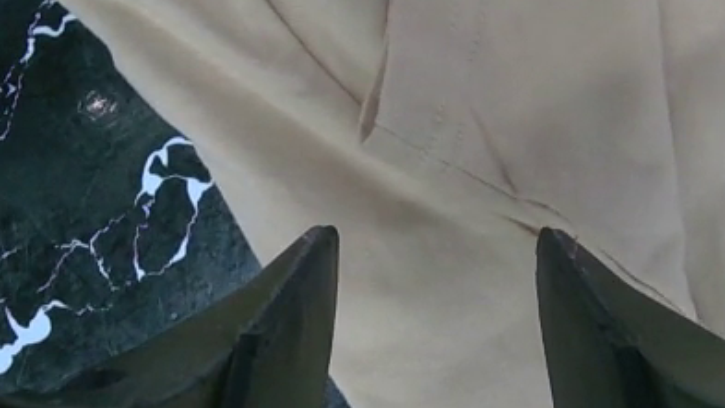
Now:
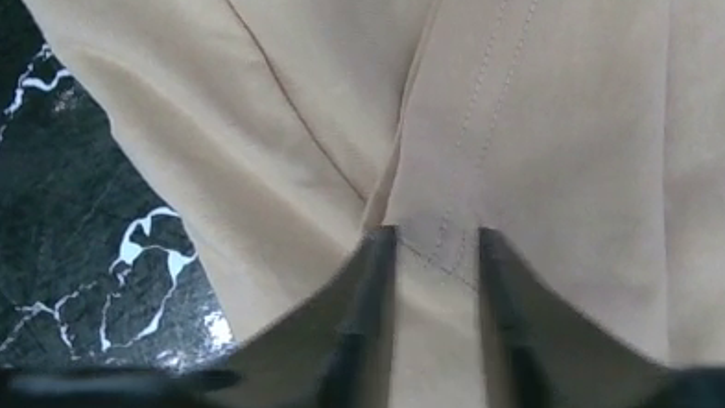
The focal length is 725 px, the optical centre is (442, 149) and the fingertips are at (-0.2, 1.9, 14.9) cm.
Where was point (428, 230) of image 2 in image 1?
[424, 125]
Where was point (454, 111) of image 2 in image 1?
[440, 9]
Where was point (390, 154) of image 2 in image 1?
[380, 56]
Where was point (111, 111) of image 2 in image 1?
[113, 45]
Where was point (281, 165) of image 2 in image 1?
[277, 78]
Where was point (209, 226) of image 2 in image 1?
[217, 146]
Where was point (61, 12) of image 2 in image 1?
out of view
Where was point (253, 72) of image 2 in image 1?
out of view
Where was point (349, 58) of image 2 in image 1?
out of view
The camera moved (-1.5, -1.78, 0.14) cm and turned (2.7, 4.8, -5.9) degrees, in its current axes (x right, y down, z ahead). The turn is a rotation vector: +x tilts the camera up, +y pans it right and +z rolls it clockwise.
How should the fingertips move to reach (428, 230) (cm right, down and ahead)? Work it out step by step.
In image 1: (424, 125)
Lens distortion: small
Corrected for the turn = (424, 125) rotated by (-2.7, -4.8, 5.9) degrees = (364, 154)
Shift in y = 154 - 230 = -76 px
Pixels from centre = 154 - 149 = 5 px
Depth = (focal length * move down - pixels from centre * move ahead) / shift = (725 * (-1.78) - 5 * 0.14) / (-76) = (-1290.5 - 0.7) / (-76) = -1291.2 / (-76) = 17.0 cm
Right of the camera = (x - centre x) * depth / focal length = (428 - 442) * 17.0 / 725 = -0.3 cm
Down from the camera = (y - centre y) * depth / focal length = (230 - 149) * 17.0 / 725 = 1.9 cm
From the fingertips = (right, down, depth) - fingertips = (-0.3, 1.9, 17.0) - (-0.2, 1.9, 14.9) = (-0.1, 0.0, 2.1) cm
Would closing now pinch that exact spot? maybe
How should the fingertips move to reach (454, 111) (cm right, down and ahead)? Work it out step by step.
In image 1: (440, 9)
Lens distortion: small
Corrected for the turn = (440, 9) rotated by (-2.7, -4.8, 5.9) degrees = (392, 41)
Shift in y = 41 - 111 = -70 px
Pixels from centre = 41 - 149 = -108 px
Depth = (focal length * move down - pixels from centre * move ahead) / shift = (725 * (-1.78) - (-108) * 0.14) / (-70) = (-1290.5 - (-15.12)) / (-70) = -1275.38 / (-70) = 18.2 cm
Right of the camera = (x - centre x) * depth / focal length = (454 - 442) * 18.2 / 725 = 0.3 cm
Down from the camera = (y - centre y) * depth / focal length = (111 - 149) * 18.2 / 725 = -1.0 cm
From the fingertips = (right, down, depth) - fingertips = (0.3, -1.0, 18.2) - (-0.2, 1.9, 14.9) = (0.5, -2.9, 3.3) cm
Would closing now pinch that exact spot? no
